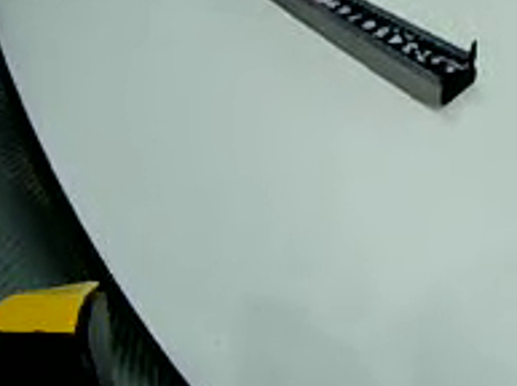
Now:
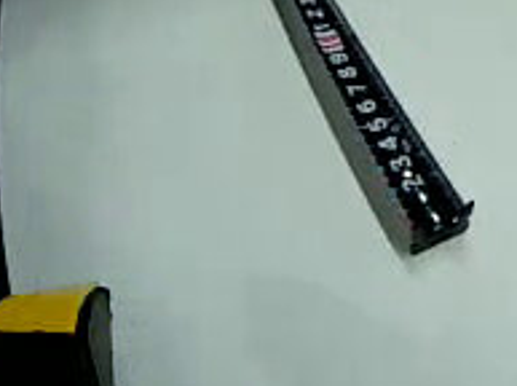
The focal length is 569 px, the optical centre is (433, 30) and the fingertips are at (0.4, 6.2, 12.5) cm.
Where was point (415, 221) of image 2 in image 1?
[437, 74]
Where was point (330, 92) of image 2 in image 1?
[334, 28]
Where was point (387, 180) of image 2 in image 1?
[405, 61]
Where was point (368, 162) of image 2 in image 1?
[381, 60]
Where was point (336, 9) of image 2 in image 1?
out of view
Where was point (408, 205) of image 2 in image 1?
[427, 67]
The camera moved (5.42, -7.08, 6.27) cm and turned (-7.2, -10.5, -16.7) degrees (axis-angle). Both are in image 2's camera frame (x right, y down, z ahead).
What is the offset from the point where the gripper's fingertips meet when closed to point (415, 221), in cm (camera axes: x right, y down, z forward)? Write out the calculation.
Match in image 1: (437, 74)
Lens distortion: small
With the camera's turn undone = (437, 74) rotated by (7.2, 10.5, 16.7) degrees = (538, 18)
Disparity in y = 18 - 221 = -203 px
Pixels from centre = 18 - 30 = -12 px
Depth = (focal length * move down - pixels from centre * move ahead) / disparity = (569 * (-7.08) - (-12) * 6.27) / (-203) = (-4028.52 - (-75.24)) / (-203) = -3953.28 / (-203) = 19.5 cm
Right of the camera: about -0.6 cm
Down from the camera: about 6.8 cm
From the fingertips = (right, down, depth) - fingertips = (-0.6, 6.8, 19.5) - (0.4, 6.2, 12.5) = (-1.0, 0.6, 7.0) cm
Is that point where the fingertips would close? no
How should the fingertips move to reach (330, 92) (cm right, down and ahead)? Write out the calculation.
Match in image 1: (334, 28)
Lens distortion: small
With the camera's turn undone = (334, 28) rotated by (7.2, 10.5, 16.7) degrees = (453, -56)
Disparity in y = -56 - 92 = -148 px
Pixels from centre = -56 - 30 = -86 px
Depth = (focal length * move down - pixels from centre * move ahead) / disparity = (569 * (-7.08) - (-86) * 6.27) / (-148) = (-4028.52 - (-539.22)) / (-148) = -3489.3 / (-148) = 23.6 cm
Right of the camera = (x - centre x) * depth / focal length = (330 - 433) * 23.6 / 569 = -4.3 cm
Down from the camera = (y - centre y) * depth / focal length = (92 - 30) * 23.6 / 569 = 2.6 cm
From the fingertips = (right, down, depth) - fingertips = (-4.3, 2.6, 23.6) - (0.4, 6.2, 12.5) = (-4.7, -3.6, 11.1) cm
Is that point where the fingertips would close? no
